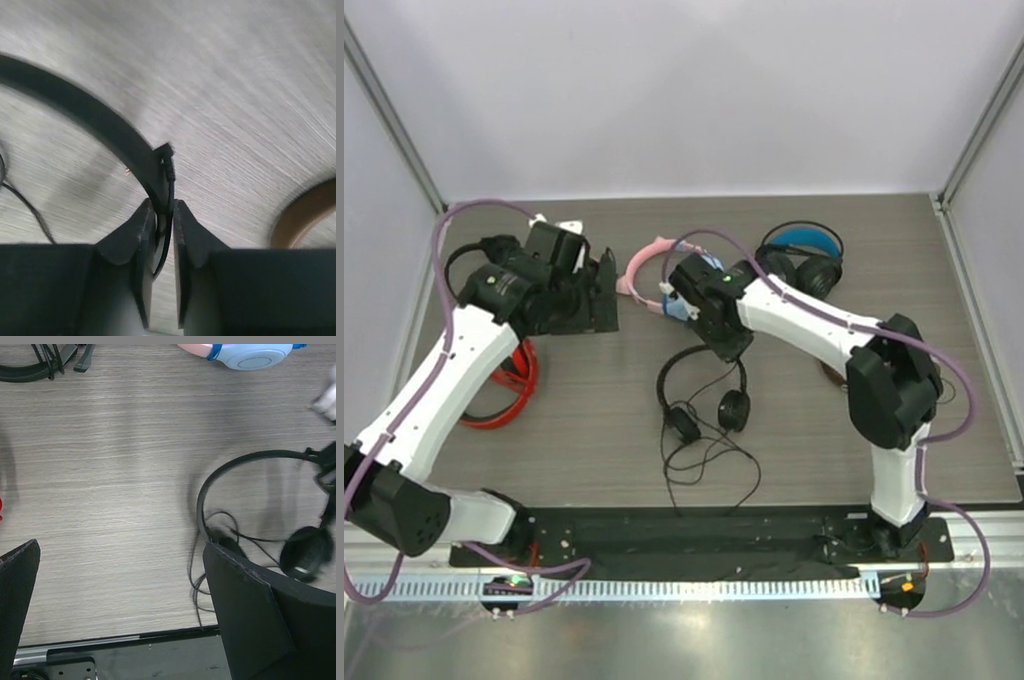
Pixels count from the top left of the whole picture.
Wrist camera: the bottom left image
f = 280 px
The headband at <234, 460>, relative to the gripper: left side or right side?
Right.
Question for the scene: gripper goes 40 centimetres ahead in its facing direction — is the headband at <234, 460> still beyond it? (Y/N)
N.
